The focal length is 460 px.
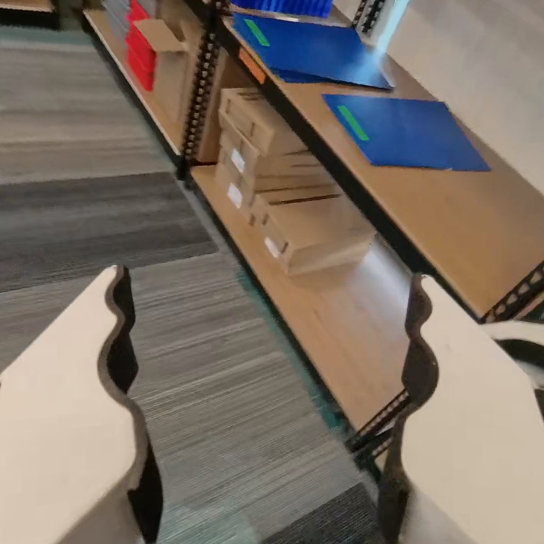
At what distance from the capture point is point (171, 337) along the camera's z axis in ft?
4.598

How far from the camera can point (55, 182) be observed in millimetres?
1700

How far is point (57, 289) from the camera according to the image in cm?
139.2

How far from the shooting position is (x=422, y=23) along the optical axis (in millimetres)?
1611

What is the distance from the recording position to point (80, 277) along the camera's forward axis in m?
1.448

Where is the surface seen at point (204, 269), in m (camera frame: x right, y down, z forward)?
(-0.241, 0.007, 1.635)

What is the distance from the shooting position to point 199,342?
4.649 ft

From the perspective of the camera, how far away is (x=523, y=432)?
0.076 metres

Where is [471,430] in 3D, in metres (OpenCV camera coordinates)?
(0.034, 0.028, 0.076)

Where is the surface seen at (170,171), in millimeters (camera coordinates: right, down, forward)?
(-419, -395, 1950)

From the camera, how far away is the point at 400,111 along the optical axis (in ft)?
4.528

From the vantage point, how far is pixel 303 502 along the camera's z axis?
1.166 m
